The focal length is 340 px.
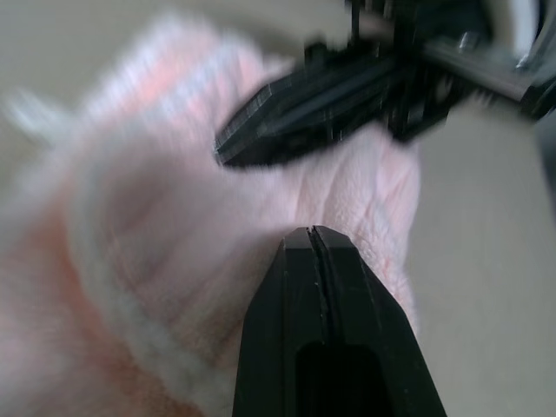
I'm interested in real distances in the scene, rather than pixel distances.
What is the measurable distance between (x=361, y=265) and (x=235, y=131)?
0.202 ft

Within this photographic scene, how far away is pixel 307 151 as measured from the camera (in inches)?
4.76

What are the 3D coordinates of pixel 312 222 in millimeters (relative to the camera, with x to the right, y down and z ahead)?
(12, 4, 117)

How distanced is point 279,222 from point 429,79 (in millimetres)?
74

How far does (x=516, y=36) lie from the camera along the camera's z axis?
11.7 cm

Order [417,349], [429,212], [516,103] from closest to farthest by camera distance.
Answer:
[417,349] → [516,103] → [429,212]

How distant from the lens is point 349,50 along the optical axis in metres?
0.123

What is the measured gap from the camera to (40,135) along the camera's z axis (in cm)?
11.7

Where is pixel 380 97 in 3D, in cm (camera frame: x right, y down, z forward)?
(3.6, -3.9, 12.0)

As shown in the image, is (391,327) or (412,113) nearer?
(391,327)

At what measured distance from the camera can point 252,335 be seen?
6.3 centimetres

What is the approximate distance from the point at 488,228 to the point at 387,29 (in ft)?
0.312

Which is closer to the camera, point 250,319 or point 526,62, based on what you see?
point 250,319

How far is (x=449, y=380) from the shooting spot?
108mm

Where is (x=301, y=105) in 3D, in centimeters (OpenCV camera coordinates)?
(0.7, -3.4, 11.2)

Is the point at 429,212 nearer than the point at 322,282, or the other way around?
the point at 322,282

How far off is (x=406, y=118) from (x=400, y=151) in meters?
0.022

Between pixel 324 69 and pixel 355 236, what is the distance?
60 mm

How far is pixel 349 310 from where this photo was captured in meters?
0.062

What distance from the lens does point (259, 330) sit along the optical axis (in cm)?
6.4

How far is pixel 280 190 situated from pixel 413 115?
0.193 feet

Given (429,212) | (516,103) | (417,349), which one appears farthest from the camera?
(429,212)

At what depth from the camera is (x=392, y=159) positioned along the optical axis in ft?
0.475
